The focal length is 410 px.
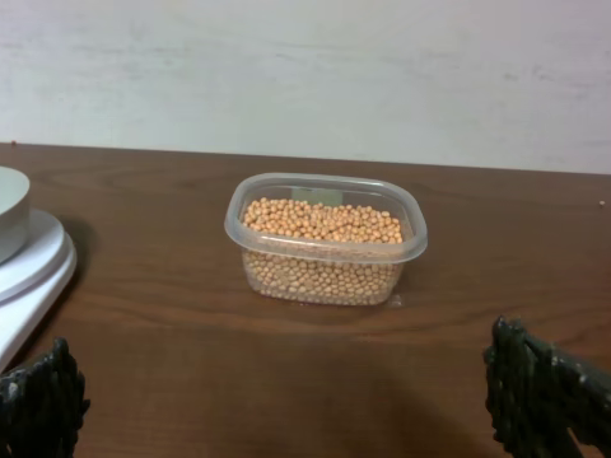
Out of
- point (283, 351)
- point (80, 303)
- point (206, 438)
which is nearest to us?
point (206, 438)

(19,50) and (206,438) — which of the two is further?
(19,50)

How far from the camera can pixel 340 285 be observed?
328 mm

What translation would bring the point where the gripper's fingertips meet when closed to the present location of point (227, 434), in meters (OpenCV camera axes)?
(-0.040, 0.091, 0.153)

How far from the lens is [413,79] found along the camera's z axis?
1.811 feet

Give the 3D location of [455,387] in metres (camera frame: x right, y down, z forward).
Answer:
(0.102, 0.109, 0.293)

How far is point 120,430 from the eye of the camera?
0.243 metres

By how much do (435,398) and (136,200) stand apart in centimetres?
37.6

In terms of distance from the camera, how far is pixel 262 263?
0.322 meters

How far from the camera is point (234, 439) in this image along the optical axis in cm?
24.6

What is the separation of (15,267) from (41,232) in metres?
0.048

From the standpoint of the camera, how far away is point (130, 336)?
304mm

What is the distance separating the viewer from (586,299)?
385 millimetres

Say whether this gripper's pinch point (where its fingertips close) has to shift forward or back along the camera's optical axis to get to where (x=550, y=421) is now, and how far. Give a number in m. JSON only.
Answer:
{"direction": "back", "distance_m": 0.021}

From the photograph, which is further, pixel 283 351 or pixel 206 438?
pixel 283 351

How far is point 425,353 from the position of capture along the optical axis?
0.317 meters

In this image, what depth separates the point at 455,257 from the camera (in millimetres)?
425

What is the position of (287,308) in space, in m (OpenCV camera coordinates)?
(-0.016, 0.066, 0.344)

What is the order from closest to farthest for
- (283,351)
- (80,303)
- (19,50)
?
(283,351) < (80,303) < (19,50)

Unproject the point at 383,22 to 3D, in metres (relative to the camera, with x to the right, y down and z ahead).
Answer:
(0.096, -0.255, 0.516)

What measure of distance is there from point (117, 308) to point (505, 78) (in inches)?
21.20

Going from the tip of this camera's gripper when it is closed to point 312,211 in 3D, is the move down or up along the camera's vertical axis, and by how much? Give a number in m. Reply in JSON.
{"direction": "up", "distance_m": 0.050}

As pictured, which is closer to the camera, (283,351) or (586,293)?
(283,351)

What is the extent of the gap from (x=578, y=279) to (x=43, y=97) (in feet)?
2.248

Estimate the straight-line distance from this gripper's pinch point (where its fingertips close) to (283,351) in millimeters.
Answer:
219

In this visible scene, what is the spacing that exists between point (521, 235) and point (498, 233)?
0.024 metres

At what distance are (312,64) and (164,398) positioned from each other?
0.439 metres
